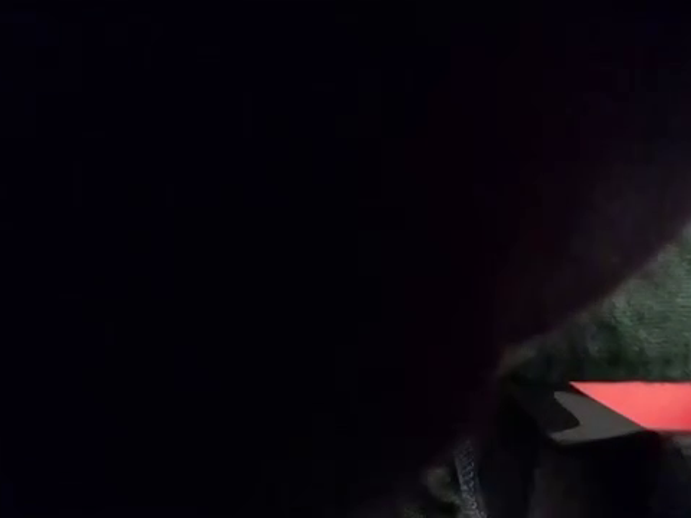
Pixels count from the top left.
From the viewpoint of this photo, pixel <580, 445> is 2 inches away.
In this image, the depth of pixel <520, 392> is roughly 3 inches.
Looking through the camera, pixel <523, 380> is about 3 inches away.
The depth of pixel <596, 422> is 2 inches.
In camera coordinates, pixel <553, 476> has a depth of 2 inches.
